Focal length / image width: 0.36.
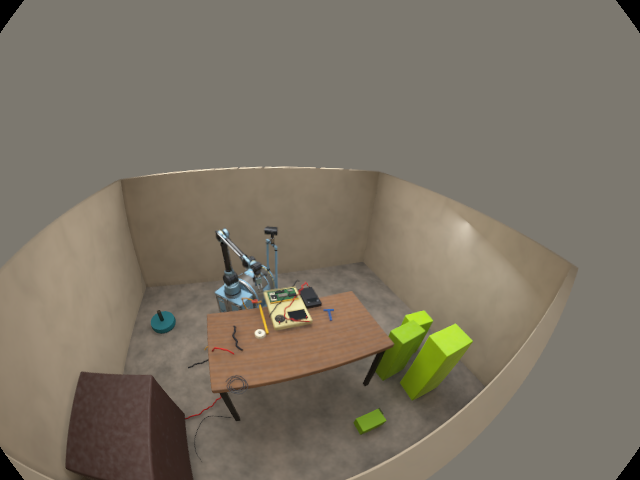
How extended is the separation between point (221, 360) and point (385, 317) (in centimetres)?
240.4

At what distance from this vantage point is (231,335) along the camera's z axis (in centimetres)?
168.9

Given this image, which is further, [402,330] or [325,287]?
[325,287]

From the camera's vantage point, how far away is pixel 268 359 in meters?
1.54

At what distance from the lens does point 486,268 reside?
2.08m

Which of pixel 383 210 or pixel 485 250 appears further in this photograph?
pixel 383 210

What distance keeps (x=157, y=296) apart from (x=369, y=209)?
3896 mm

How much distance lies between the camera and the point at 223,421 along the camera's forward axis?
61.03 inches

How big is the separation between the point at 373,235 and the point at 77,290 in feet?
14.30

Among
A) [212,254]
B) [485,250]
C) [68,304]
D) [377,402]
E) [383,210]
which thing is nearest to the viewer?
[68,304]

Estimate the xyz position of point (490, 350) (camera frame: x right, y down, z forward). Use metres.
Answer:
(2.005, 1.299, 1.955)

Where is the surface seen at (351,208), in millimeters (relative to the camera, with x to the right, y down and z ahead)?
(540, -540, 3887)

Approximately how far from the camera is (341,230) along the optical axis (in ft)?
13.16

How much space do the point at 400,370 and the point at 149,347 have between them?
10.054ft

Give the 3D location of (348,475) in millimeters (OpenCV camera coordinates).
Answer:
(242, 1998, 1200)

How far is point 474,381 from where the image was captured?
203.0cm

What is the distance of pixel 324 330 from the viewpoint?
1.87 m

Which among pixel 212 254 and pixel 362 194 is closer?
pixel 212 254

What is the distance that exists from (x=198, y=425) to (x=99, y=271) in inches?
74.21

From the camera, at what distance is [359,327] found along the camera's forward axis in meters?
1.93

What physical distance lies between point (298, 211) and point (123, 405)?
327.2 centimetres

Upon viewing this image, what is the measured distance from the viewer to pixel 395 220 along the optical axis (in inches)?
139.10

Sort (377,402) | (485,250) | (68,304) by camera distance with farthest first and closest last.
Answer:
1. (485,250)
2. (377,402)
3. (68,304)
